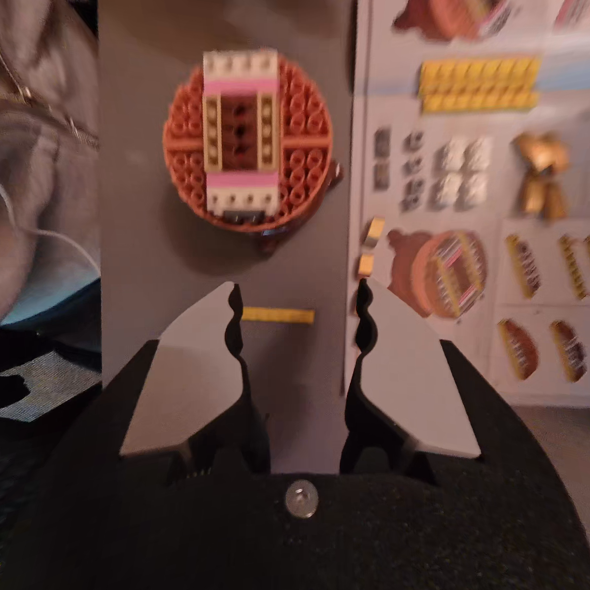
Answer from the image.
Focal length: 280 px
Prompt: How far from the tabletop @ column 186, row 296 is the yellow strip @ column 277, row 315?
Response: 6.6 centimetres.

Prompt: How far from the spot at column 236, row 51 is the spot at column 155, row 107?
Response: 6.3 centimetres.

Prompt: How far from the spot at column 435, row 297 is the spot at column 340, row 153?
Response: 11.2 centimetres.

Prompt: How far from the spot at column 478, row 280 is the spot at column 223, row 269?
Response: 17.0 centimetres.

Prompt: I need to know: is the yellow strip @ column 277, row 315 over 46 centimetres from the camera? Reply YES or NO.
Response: NO.

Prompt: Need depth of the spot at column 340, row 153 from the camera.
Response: 18.3 centimetres.

